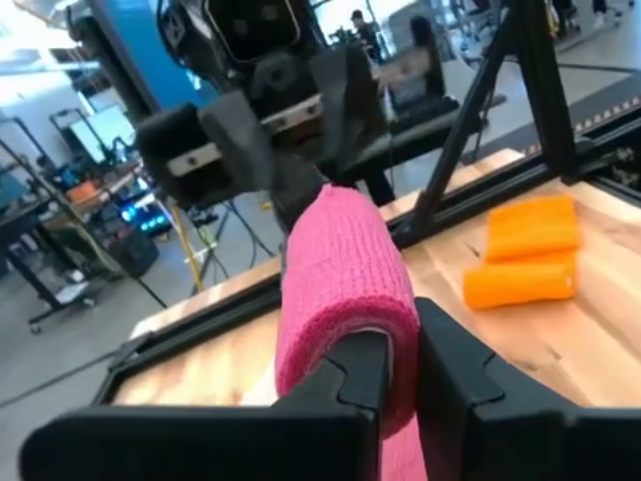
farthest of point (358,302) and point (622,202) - point (622,202)
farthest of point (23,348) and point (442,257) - point (23,348)
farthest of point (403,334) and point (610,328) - point (610,328)
